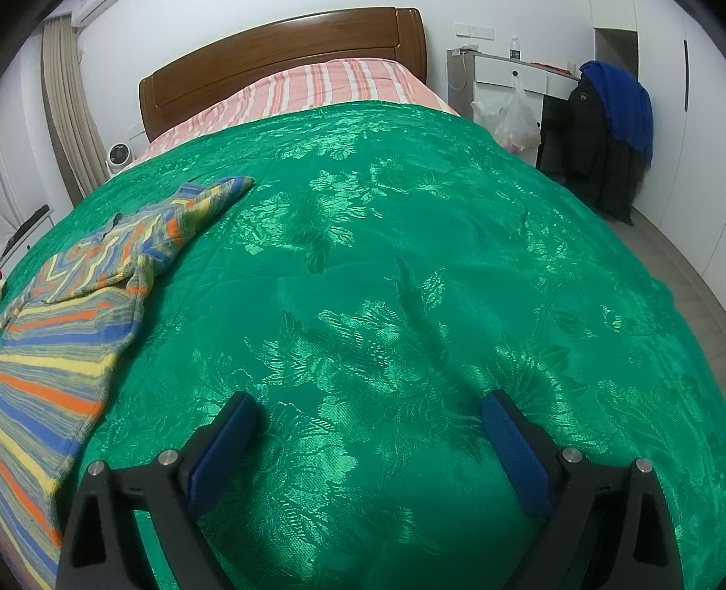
Depth ordering question: the spot at (414,519) in front of the white desk near (511,77) relative to the camera?
=> yes
the depth at the spot at (399,157)? Round it.
=> ~33cm
Please report the distance between the lens and the spot at (530,362). Round it.
=> ~12cm
which one is more distant the spot at (289,190) or the spot at (426,350)
=> the spot at (289,190)
Which one is deeper in the image, the spot at (418,136) or the spot at (155,145)?
=> the spot at (155,145)
